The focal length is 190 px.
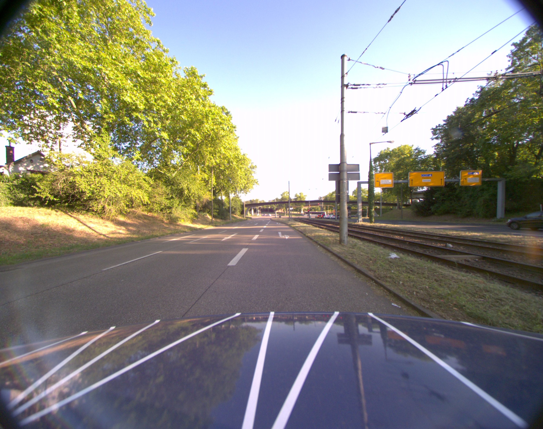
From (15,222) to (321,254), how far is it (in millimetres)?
16561

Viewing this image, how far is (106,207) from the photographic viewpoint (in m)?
14.6

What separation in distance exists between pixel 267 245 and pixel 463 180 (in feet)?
99.7

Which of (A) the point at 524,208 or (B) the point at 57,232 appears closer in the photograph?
(B) the point at 57,232

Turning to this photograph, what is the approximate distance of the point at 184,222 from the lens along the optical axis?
26249mm

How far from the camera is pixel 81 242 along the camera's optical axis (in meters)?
11.2

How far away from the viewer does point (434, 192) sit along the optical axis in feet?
125

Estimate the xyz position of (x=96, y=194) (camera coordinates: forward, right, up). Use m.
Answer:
(15.35, -14.19, 1.82)

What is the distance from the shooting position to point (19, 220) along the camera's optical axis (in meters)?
11.0

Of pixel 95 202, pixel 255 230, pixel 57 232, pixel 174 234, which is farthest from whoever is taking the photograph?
pixel 255 230

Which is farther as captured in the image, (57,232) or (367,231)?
(367,231)

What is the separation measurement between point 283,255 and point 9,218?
15.8 metres

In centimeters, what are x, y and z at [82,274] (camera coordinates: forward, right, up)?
(592, -591, -181)

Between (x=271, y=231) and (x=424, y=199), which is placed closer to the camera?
(x=271, y=231)

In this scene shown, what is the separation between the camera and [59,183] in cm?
1406

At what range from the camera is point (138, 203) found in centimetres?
1542

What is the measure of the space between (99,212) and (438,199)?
2010 inches

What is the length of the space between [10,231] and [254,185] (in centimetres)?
5875

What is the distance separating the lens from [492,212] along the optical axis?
27.4 m

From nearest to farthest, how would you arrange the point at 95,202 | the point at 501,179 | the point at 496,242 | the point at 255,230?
the point at 496,242 → the point at 95,202 → the point at 255,230 → the point at 501,179

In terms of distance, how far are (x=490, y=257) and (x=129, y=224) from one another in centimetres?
2289

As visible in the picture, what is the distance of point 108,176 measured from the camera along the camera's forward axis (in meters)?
16.5

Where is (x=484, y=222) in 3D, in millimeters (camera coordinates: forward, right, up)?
(25601, 28499, -832)
